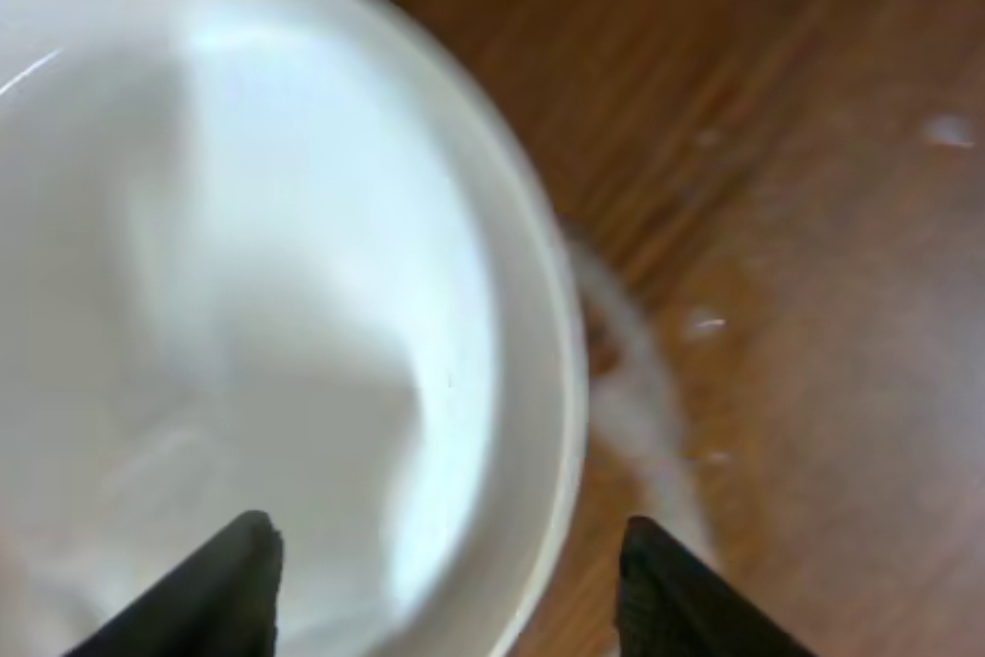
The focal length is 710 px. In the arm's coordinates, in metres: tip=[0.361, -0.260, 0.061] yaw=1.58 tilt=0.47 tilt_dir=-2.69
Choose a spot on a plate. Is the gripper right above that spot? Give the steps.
Plate: at (189, 301)
Spot straight below the gripper: (501, 450)
Gap right in the image ~ -0.078 m
Gap up in the image ~ 0.031 m
Image right, in the arm's axes = (cos(yaw), sin(yaw)) = (cos(1.58), sin(1.58)) = (-0.009, 1.000)
Image up, in the arm's axes = (-sin(yaw), cos(yaw)) = (-1.000, -0.009)
Move = gap right * image right + gap up * image up = -0.078 * (-0.009, 1.000) + 0.031 * (-1.000, -0.009) = (-0.030, -0.078) m
Target = tip + move = (0.361, -0.260) + (-0.030, -0.078) = (0.331, -0.338) m
Distance to move = sqrt((-0.030)**2 + (-0.078)**2) = 0.084 m
Lined up (within 0.02 m)? 0.084 >= 0.02, so no
